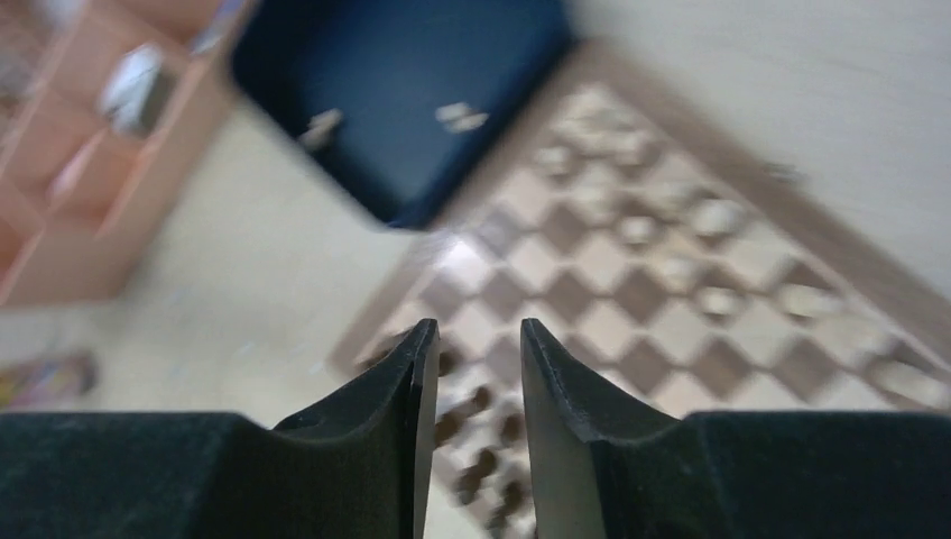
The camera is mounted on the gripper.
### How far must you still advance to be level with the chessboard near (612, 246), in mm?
Something like 118 mm.

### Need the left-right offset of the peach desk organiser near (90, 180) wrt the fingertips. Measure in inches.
I'd say 12.4 in to the left.

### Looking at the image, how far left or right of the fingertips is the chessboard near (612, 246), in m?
From here, 0.080 m to the right.

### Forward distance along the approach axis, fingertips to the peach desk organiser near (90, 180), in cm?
Something like 22.1 cm.

